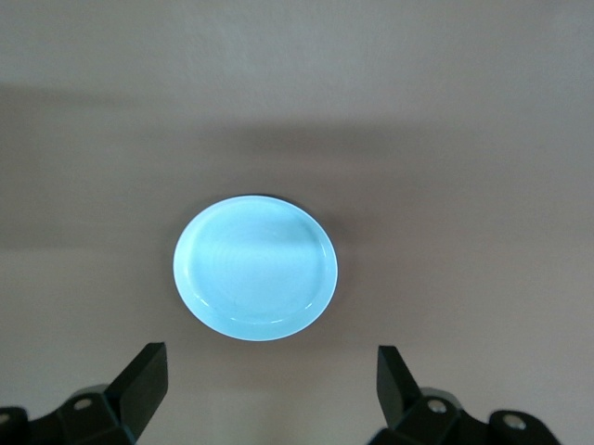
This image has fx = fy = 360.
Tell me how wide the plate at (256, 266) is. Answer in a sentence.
The estimated width of the plate at (256, 266) is 19.0 centimeters.
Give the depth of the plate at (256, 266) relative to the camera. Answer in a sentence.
The plate at (256, 266) lies at roughly 42.7 centimeters from the camera.
